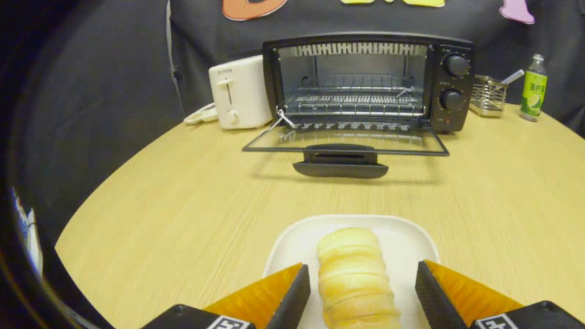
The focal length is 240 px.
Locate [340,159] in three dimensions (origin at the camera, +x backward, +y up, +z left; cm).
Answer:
(-26.6, 0.6, -5.4)

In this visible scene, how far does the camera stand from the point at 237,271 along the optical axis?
180mm

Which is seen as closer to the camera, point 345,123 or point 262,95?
point 345,123

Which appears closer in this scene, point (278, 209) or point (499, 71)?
point (278, 209)

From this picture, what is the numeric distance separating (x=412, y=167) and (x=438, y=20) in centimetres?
63.3

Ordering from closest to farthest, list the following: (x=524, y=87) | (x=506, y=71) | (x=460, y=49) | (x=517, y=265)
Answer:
(x=517, y=265)
(x=460, y=49)
(x=524, y=87)
(x=506, y=71)

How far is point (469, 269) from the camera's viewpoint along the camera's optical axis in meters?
0.130

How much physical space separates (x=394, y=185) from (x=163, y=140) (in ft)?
1.862

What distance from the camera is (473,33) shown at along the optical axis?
0.487 m

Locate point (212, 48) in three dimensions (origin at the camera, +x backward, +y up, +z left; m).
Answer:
(-0.766, 0.487, 0.336)

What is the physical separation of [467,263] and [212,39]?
0.988 metres

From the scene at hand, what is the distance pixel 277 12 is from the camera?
0.653m

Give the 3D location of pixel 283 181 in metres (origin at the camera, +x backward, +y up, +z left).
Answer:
(-0.299, -0.024, 0.012)

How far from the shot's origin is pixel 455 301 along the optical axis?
2.79 inches

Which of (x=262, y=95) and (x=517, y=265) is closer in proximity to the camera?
(x=517, y=265)

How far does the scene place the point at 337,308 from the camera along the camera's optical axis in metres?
0.113

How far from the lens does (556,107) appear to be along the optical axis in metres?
0.470

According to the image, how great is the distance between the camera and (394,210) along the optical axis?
8.49 inches

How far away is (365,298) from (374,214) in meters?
0.118

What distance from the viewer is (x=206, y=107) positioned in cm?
69.7

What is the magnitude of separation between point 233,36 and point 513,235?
94.5cm

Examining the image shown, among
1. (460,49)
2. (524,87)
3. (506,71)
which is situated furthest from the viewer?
(506,71)

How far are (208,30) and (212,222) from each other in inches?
33.38
